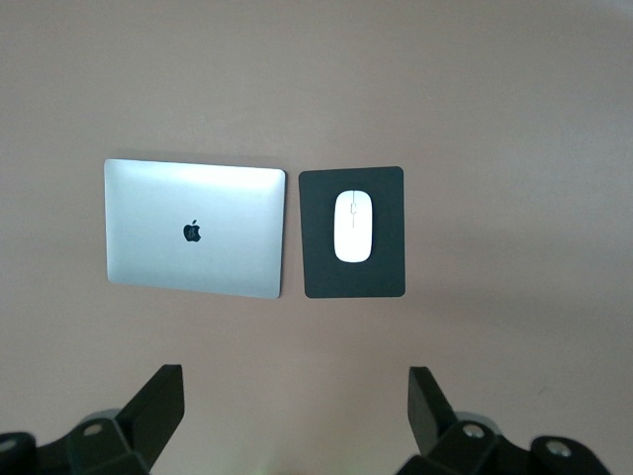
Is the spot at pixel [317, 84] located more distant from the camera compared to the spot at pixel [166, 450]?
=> No.
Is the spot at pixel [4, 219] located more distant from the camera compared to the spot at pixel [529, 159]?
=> Yes.
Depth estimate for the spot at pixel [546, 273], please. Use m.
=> 0.600m.
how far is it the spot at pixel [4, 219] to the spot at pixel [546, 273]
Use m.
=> 0.920m.
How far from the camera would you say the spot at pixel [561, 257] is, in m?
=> 0.594m.
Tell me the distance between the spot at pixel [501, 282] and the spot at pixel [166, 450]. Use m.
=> 0.671m.
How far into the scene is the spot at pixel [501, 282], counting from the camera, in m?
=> 0.608m.
